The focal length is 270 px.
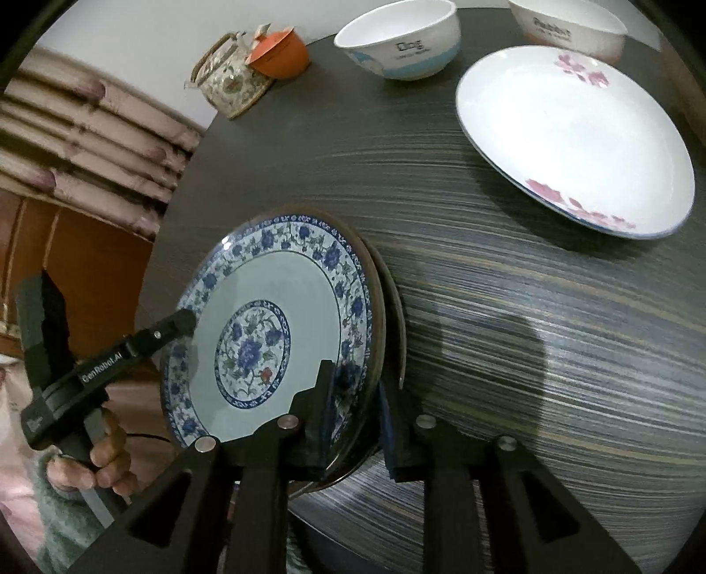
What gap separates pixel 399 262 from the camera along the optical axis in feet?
0.53

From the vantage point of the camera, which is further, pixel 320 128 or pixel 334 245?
pixel 320 128

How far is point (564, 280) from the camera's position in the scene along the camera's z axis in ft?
0.36

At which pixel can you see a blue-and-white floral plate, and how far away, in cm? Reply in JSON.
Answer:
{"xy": [274, 282], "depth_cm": 18.2}

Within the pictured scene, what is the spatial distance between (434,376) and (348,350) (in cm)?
4.9

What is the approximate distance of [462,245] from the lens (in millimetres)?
144

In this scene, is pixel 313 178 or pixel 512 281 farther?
pixel 313 178

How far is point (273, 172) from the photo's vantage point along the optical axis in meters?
0.25

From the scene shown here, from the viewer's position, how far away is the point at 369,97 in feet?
0.70

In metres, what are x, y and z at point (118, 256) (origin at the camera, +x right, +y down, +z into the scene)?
(-0.740, -0.130, 0.626)

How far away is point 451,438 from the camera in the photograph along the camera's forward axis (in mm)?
68

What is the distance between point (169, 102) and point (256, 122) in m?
0.65

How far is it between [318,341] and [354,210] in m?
0.10

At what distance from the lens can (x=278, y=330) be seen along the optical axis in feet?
0.56

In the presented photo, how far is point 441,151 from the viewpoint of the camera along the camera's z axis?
0.533ft

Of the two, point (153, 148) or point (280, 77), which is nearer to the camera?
point (280, 77)

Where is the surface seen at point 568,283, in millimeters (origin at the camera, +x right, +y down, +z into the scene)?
(114, -8, 109)
